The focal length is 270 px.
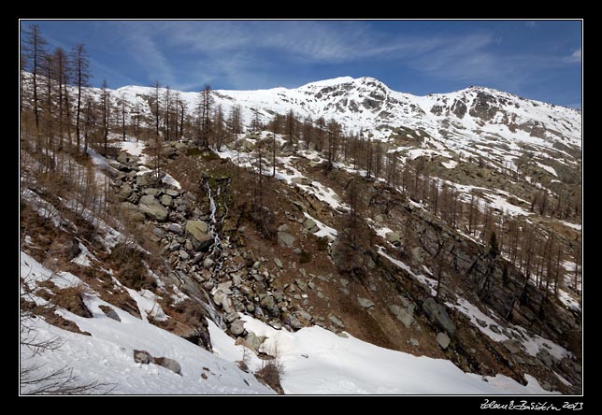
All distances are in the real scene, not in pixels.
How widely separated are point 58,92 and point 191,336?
117 feet

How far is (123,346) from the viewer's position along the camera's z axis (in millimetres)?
8164

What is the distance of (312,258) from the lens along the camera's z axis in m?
28.2

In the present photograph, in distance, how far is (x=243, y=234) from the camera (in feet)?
94.4

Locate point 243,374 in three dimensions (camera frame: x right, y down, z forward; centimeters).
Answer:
(-255, 739, 1176)

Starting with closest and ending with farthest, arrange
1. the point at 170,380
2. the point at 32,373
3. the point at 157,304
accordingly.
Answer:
1. the point at 32,373
2. the point at 170,380
3. the point at 157,304

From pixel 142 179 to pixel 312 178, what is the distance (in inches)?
1139

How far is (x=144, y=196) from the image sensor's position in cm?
2788

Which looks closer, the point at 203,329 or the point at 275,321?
the point at 203,329

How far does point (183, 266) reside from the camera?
2244 cm

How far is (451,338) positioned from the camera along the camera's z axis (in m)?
27.5

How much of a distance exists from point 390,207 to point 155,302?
4674cm

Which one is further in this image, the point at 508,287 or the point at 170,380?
the point at 508,287

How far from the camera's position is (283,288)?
24609 mm

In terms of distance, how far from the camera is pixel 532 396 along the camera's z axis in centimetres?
719

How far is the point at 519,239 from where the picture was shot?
7119 centimetres

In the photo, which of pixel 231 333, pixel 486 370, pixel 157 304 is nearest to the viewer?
pixel 157 304

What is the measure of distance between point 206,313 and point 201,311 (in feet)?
4.37

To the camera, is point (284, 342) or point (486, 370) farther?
point (486, 370)

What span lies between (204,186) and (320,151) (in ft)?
135

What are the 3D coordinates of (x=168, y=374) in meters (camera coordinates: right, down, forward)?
(-4.00, 5.04, 8.02)

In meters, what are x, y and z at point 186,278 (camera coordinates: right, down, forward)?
(-8.72, 5.37, 20.20)

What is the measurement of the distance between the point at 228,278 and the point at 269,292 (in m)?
3.85
